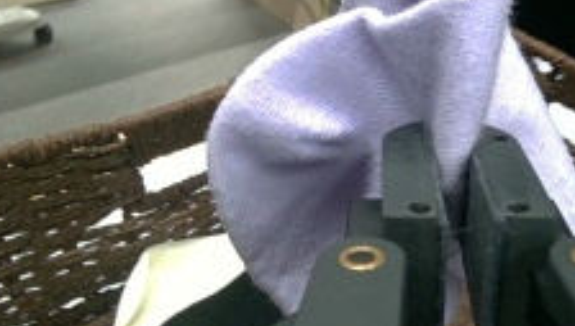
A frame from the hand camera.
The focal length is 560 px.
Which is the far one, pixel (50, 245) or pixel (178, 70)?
pixel (178, 70)
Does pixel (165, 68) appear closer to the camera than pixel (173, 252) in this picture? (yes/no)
no
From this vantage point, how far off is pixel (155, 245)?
32.8 cm
